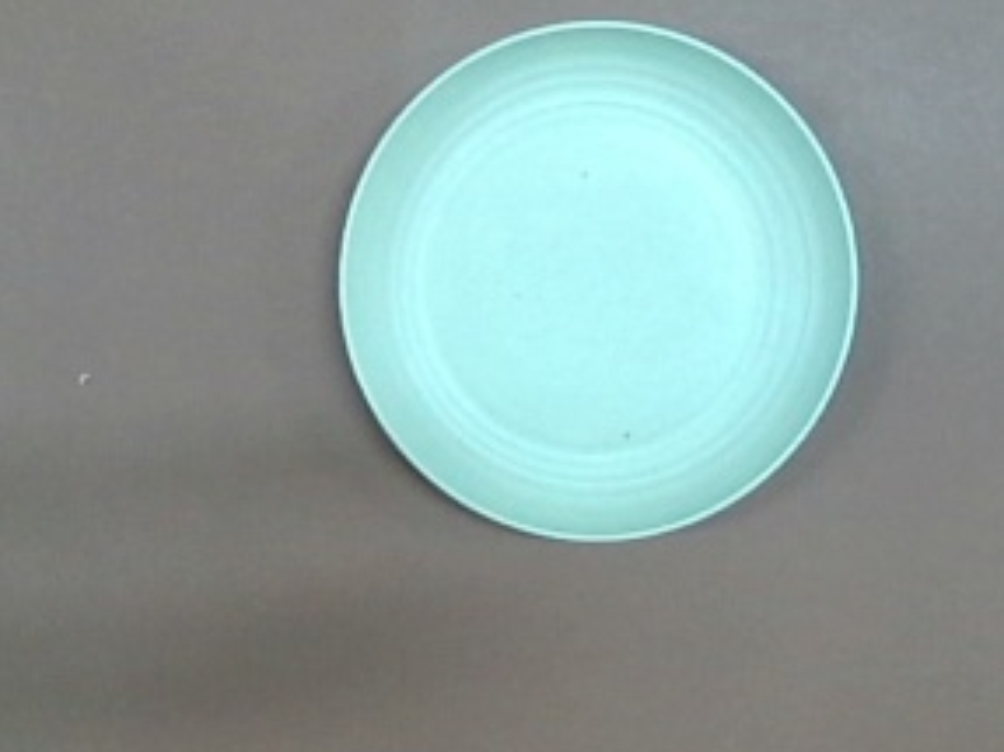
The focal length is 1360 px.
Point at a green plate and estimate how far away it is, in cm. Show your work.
Location: (596, 236)
Edge pixels: (598, 22), (598, 540)
Apparent size = 540 − 22 = 518 px
True size ≈ 22.8 cm
Depth = focal length × true size ÷ apparent size = 1360 × 22.8 ÷ 518 = 59.9 cm
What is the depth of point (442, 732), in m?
0.633
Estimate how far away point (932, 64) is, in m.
0.603
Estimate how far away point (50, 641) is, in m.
0.631
